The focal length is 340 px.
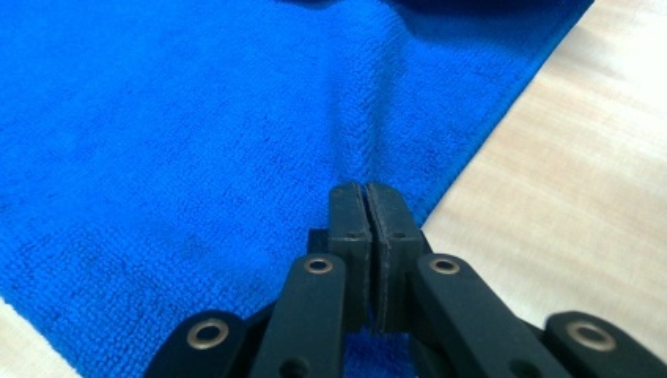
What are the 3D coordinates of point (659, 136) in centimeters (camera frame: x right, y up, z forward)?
(12.3, 2.0, 12.7)

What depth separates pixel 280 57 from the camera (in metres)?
0.16

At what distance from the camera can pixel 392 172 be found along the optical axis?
0.375 feet

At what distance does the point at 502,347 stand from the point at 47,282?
11.9 centimetres

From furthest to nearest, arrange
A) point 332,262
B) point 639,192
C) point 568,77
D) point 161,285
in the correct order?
point 568,77 > point 639,192 > point 161,285 > point 332,262

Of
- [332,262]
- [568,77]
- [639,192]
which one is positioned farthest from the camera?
[568,77]

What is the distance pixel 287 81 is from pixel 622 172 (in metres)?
0.13

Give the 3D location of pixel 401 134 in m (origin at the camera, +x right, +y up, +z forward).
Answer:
(0.025, 0.020, 0.124)

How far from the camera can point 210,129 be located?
0.441 feet

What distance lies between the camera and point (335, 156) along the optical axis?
12.1 centimetres

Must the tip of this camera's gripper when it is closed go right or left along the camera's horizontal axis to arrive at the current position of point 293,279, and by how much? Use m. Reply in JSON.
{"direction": "left", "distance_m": 0.017}

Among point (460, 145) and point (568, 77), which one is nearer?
point (460, 145)

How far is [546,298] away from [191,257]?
11.0 cm

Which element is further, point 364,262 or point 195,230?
point 195,230

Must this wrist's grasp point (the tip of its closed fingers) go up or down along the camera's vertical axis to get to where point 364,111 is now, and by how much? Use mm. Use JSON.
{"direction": "up", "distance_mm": 37}

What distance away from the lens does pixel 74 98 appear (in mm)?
149

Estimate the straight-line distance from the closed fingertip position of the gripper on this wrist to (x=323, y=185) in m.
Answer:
0.02

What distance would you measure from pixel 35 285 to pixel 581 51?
220mm

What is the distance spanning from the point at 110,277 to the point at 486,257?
119 mm

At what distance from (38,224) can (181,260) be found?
0.06 metres

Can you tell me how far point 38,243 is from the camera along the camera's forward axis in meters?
0.11

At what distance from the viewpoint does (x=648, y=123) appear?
13.0 centimetres

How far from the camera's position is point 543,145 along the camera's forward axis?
129 mm

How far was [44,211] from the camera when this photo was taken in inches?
4.59

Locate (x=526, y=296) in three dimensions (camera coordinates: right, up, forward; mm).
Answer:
(62, -34, 108)

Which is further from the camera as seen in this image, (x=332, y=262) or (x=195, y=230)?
(x=195, y=230)

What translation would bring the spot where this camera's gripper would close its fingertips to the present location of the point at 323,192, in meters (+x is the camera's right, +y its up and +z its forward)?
(-0.012, 0.007, 0.001)
